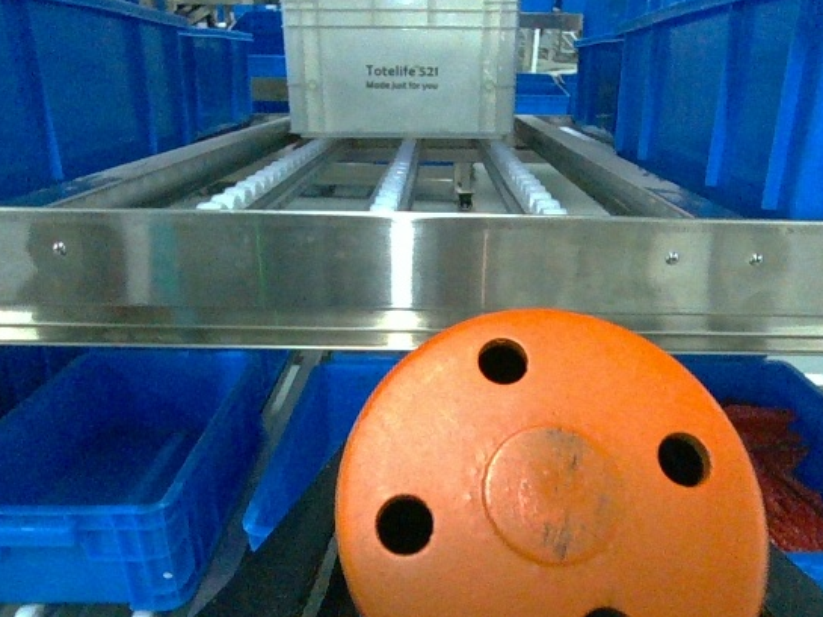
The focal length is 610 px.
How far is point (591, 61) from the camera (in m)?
1.094
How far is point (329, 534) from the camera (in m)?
0.070
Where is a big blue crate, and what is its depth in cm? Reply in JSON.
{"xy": [764, 88], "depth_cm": 43.9}
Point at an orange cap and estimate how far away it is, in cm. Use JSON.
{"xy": [550, 503], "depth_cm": 6.4}
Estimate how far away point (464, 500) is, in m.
0.065
